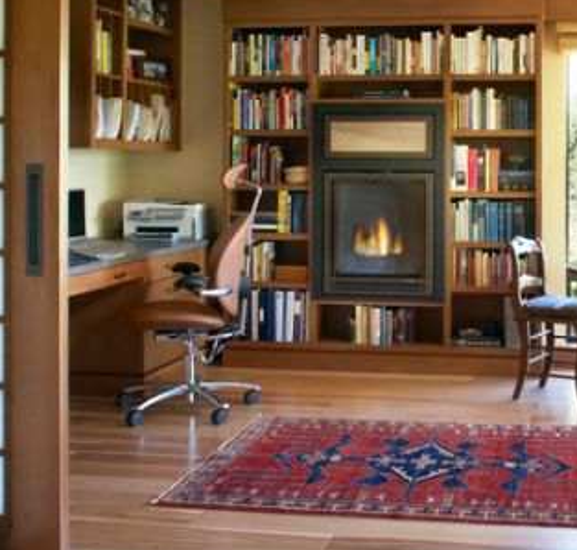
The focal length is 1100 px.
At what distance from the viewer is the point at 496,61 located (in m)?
6.68

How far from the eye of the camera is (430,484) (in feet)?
14.1

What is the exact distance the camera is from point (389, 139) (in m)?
6.79

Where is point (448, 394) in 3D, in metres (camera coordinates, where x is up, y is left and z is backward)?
(-0.66, -0.89, -6.14)

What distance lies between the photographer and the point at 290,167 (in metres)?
7.12

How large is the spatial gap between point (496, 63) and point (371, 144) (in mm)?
927

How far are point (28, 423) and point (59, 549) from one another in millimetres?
356

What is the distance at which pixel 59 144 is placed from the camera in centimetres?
302

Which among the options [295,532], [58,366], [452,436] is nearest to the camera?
[58,366]

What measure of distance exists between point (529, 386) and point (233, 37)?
286 centimetres

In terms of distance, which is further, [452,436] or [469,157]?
[469,157]

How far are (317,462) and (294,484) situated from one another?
1.12 ft

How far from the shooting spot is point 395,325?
6.92 m

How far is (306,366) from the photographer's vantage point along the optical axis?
6.93m

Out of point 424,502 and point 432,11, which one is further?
point 432,11

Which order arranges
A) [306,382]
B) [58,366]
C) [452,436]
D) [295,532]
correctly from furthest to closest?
[306,382], [452,436], [295,532], [58,366]

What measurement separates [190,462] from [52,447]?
5.38 feet

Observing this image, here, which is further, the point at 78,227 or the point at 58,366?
the point at 78,227

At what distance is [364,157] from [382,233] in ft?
1.60

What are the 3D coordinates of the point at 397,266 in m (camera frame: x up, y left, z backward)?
(0.05, -0.68, -6.85)

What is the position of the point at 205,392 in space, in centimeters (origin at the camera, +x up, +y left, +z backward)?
(-60, 42, -575)

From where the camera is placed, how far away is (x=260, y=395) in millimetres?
6106

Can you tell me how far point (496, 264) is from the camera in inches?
267
